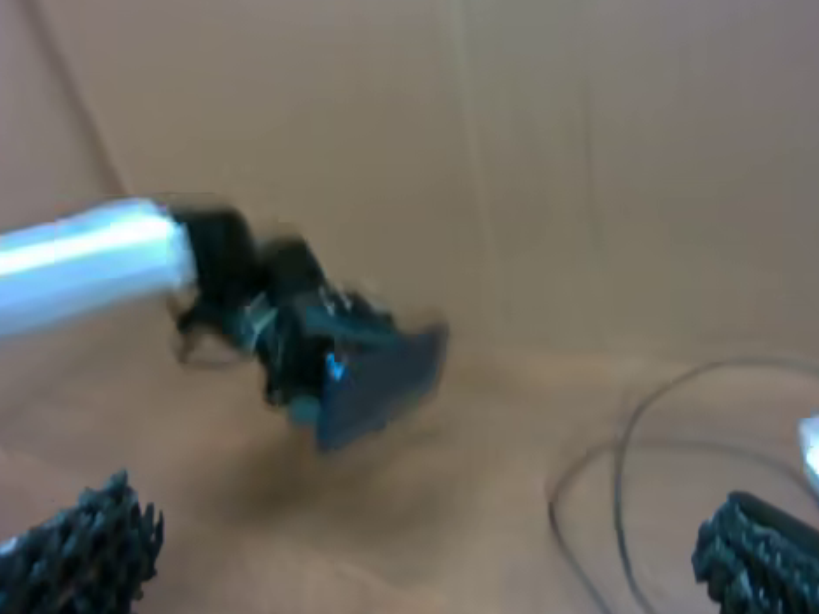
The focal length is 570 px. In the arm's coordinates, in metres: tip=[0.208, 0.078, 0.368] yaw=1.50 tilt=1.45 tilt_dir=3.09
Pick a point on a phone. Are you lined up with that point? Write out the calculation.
Phone: pixel (377, 383)
Going straight down, the gripper lands: below the image
Offset right in the image ≈ -0.087 m
Offset up in the image ≈ 0.277 m
Image right, in the arm's axes = (cos(yaw), sin(yaw)) = (cos(1.50), sin(1.50)) = (0.071, 0.997)
Image up, in the arm's axes = (-sin(yaw), cos(yaw)) = (-0.997, 0.071)
Move = offset right · image right + offset up · image up = -0.087 · (0.071, 0.997) + 0.277 · (-0.997, 0.071) = (-0.282, -0.067) m
Goal = tip + move = (0.208, 0.078) + (-0.282, -0.067) = (-0.074, 0.011) m
Distance to move = √((-0.282)² + (-0.067)²) = 0.290 m
Lined up (within 0.02 m)? 0.290 ≥ 0.02, so no
